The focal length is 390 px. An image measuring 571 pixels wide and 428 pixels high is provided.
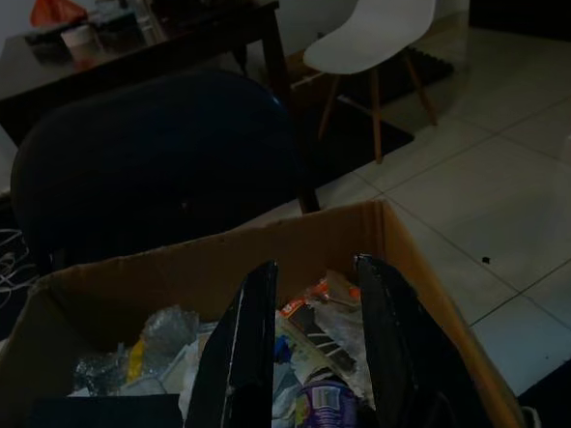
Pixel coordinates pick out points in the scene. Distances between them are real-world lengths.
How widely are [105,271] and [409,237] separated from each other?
14.32 inches

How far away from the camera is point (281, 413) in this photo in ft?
1.24

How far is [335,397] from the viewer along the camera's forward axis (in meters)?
0.36

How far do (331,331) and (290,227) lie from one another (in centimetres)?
13.7

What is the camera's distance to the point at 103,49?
93.5 cm

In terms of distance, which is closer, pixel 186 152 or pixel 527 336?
pixel 186 152

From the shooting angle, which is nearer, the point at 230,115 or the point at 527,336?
the point at 230,115

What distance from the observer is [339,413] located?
0.34m

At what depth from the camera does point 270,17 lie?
3.094 feet

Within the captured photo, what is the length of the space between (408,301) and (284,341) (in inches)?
14.90

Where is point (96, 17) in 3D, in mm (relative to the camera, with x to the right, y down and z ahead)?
(-513, -531, 1058)

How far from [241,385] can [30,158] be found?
584mm

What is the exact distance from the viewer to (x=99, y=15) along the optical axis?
1061mm

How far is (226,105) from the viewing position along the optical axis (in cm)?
52.8

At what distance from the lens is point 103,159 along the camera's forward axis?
541 millimetres

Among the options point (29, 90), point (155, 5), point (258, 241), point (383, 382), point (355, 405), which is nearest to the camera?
point (383, 382)

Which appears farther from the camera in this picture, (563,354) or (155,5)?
(155,5)

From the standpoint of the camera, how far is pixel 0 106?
0.82m

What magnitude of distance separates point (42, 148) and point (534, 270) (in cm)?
109.7

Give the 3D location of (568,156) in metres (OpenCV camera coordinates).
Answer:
(0.921, -0.189, 1.261)

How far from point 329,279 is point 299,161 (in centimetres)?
17.8

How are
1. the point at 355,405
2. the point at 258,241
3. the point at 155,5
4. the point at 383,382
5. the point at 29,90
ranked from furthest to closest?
the point at 155,5 → the point at 29,90 → the point at 258,241 → the point at 355,405 → the point at 383,382

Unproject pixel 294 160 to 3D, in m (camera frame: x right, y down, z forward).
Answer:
(0.012, -0.073, 0.538)
